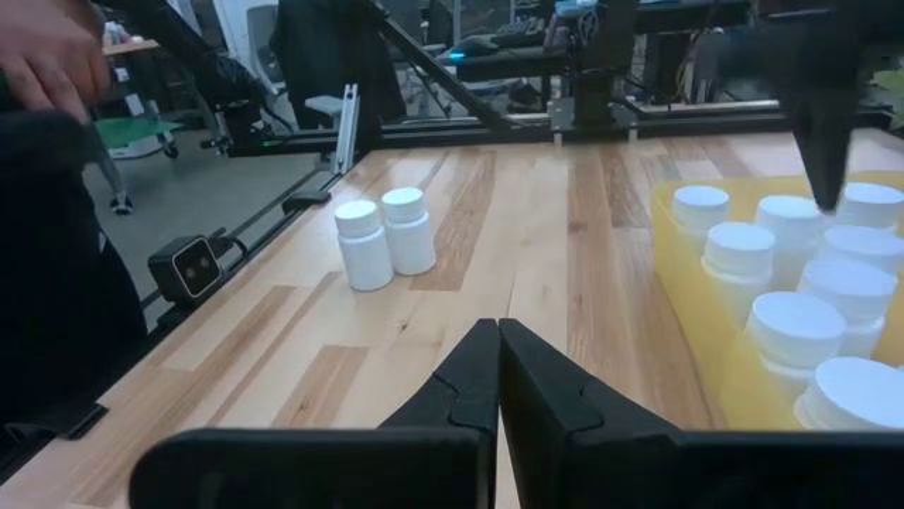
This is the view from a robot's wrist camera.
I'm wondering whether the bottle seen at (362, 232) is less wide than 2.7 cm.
No.
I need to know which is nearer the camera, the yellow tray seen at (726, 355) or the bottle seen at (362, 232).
The yellow tray.
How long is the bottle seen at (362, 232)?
7.8 cm.
